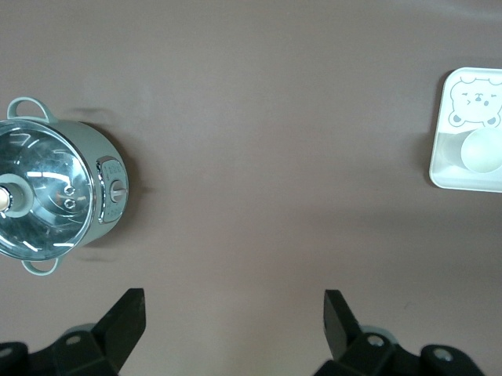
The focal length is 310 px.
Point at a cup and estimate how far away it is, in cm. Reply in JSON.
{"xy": [482, 150], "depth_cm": 48.8}
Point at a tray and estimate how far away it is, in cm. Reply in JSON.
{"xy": [448, 168], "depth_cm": 57.1}
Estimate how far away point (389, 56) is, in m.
0.555
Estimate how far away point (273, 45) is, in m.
0.565
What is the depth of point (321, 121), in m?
0.582
